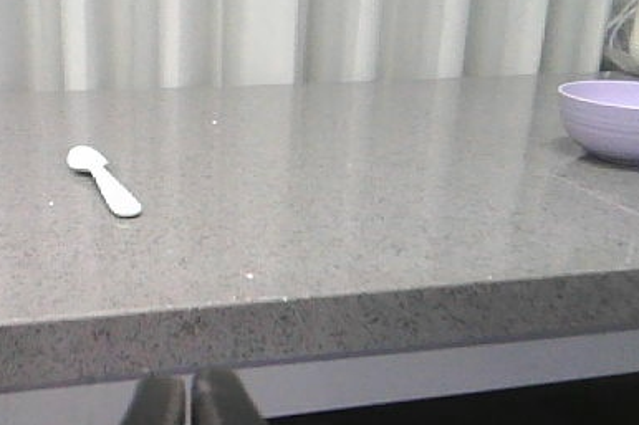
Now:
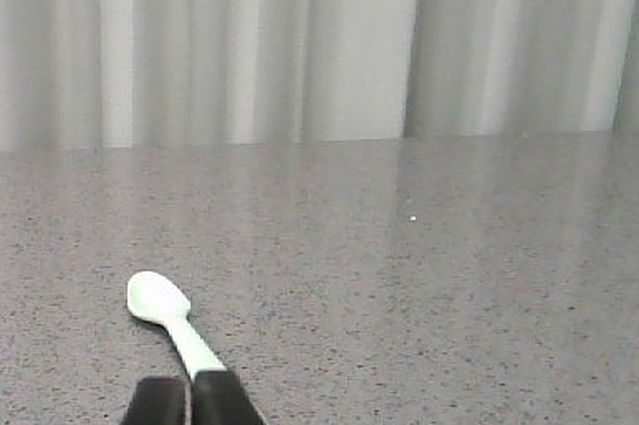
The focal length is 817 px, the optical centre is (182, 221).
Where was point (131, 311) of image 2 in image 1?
[69, 167]
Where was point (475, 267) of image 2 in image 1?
[304, 149]
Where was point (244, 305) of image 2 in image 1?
[145, 166]
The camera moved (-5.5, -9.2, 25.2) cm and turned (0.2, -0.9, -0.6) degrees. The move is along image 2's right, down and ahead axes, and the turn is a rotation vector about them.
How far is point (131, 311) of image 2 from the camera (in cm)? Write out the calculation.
Match in image 1: (69, 167)
Lens distortion: small
With the camera's turn undone = (69, 167) rotated by (-0.2, 0.9, 0.6) degrees = (83, 169)
Parallax in y = 169 - 311 = -142 px
Pixels from centre = 169 - 221 = -52 px
Depth = (focal length · move down - pixels from centre · move ahead) / parallax = (817 · (-9.2) - (-52) · 25.2) / (-142) = (-7516.4 - (-1310.4)) / (-142) = -6206 / (-142) = 43.7 cm
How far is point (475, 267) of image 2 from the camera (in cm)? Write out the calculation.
Match in image 1: (304, 149)
Lens distortion: small
With the camera's turn undone = (304, 149) rotated by (-0.2, 0.9, 0.6) degrees = (318, 153)
Parallax in x = 318 - 475 = -157 px
Pixels from centre = 318 - 182 = 136 px
Depth = (focal length · move right - pixels from centre · move ahead) / parallax = (817 · (-5.5) - 136 · 25.2) / (-157) = (-4493.5 - 3427.2) / (-157) = -7920.7 / (-157) = 50.5 cm
